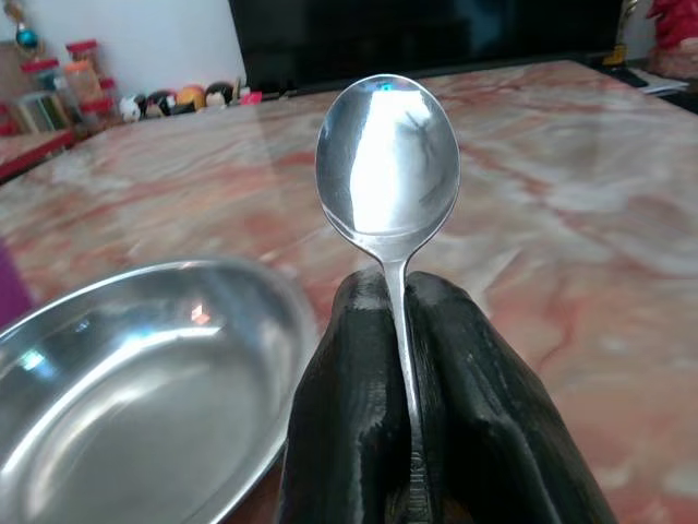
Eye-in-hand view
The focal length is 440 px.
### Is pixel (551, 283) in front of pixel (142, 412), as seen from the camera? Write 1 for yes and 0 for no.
0

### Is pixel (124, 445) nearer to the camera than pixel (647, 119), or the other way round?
pixel (124, 445)

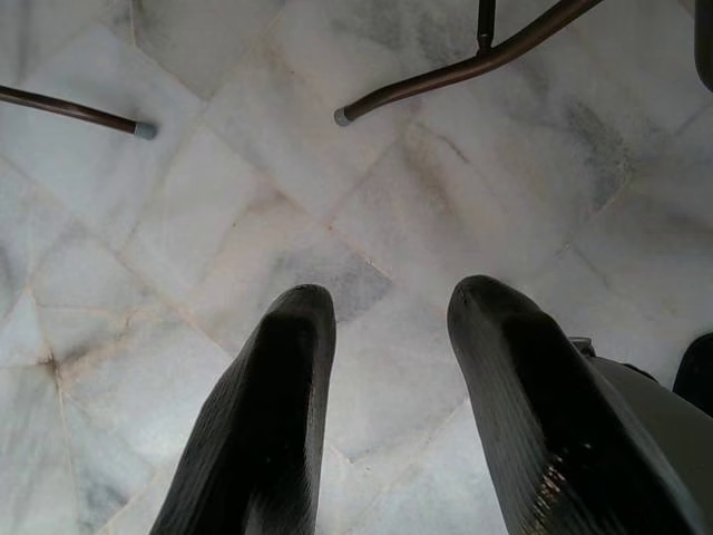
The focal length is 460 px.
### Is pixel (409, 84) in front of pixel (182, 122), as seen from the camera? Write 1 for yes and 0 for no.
1

